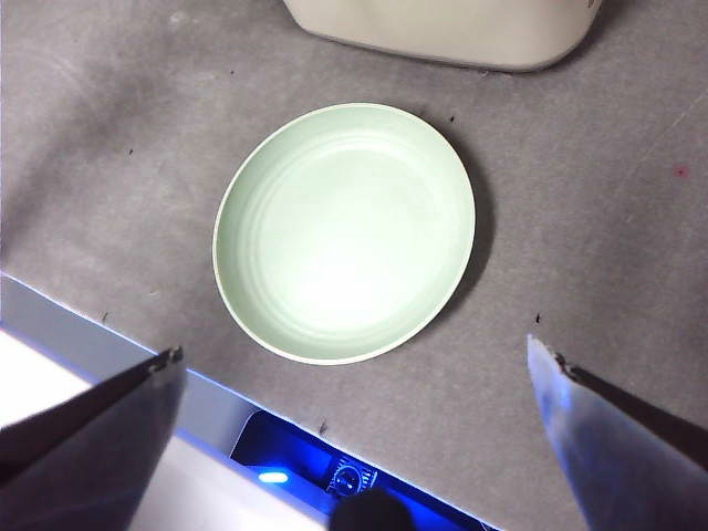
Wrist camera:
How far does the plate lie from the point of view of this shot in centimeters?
38
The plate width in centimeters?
20
